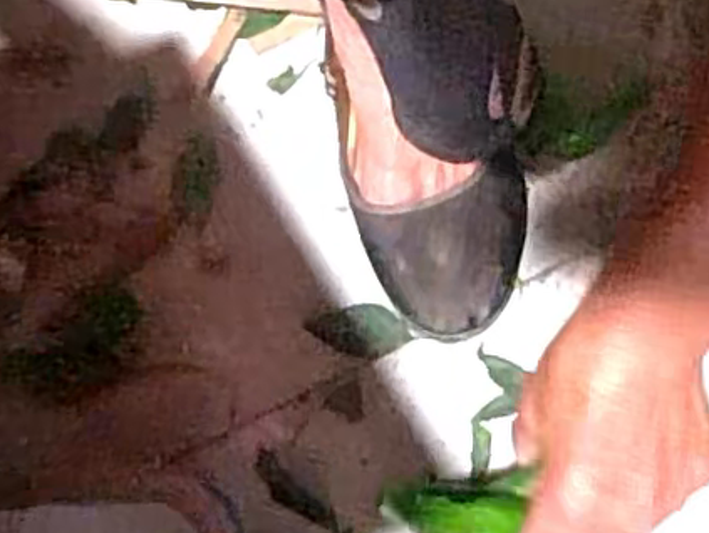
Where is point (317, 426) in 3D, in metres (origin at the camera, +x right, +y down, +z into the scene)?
(-0.018, 0.081, 0.533)

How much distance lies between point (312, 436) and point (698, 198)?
0.244 m

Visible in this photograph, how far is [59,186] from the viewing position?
59.0 centimetres

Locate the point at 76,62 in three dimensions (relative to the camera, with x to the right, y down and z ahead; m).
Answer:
(-0.162, -0.119, 0.618)

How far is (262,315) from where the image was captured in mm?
553

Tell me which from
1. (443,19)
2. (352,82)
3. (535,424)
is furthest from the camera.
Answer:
(352,82)

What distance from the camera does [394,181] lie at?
0.525 metres

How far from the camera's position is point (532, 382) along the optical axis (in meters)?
0.434

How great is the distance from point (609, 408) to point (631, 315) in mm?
40

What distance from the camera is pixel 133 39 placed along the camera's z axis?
621 mm

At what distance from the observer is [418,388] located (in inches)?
21.18

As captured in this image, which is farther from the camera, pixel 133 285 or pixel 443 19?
pixel 133 285

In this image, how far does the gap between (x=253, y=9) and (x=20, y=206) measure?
0.173 m

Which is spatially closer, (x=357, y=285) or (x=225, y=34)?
(x=357, y=285)

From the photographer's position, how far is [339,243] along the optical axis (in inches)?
22.33

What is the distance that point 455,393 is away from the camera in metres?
0.536

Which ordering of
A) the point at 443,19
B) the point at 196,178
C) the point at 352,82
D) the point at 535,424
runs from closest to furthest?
the point at 443,19
the point at 535,424
the point at 352,82
the point at 196,178

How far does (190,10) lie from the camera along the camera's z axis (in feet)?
2.034

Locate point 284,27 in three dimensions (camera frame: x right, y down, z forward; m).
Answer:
(-0.041, -0.141, 0.613)

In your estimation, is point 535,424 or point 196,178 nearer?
point 535,424

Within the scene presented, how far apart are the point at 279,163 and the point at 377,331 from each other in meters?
0.113

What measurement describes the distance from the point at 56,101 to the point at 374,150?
0.668ft

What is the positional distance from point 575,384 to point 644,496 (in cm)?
5.3
